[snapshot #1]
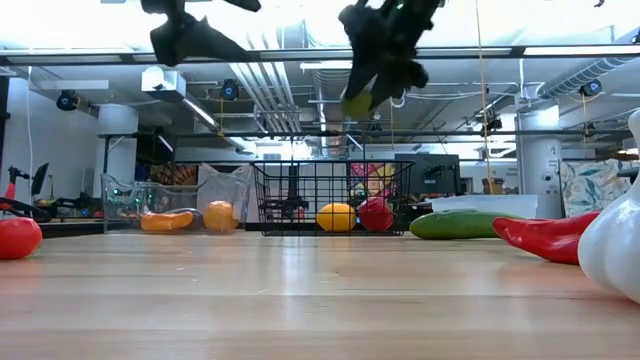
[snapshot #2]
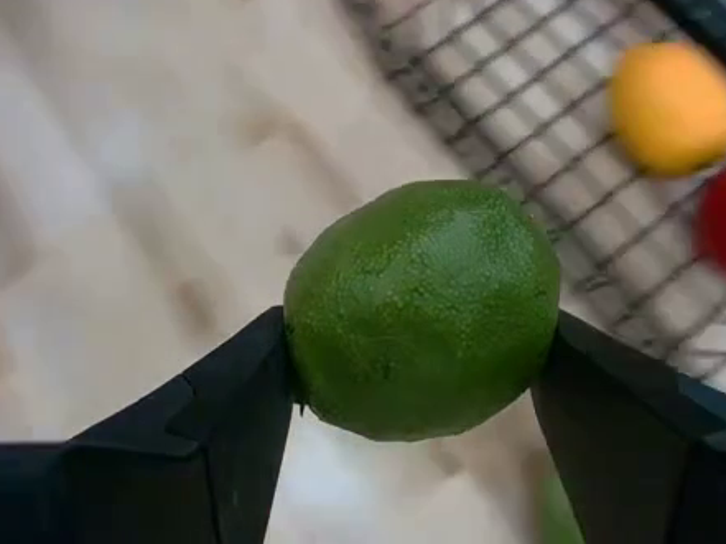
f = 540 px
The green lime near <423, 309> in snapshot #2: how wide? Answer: 4.7 centimeters
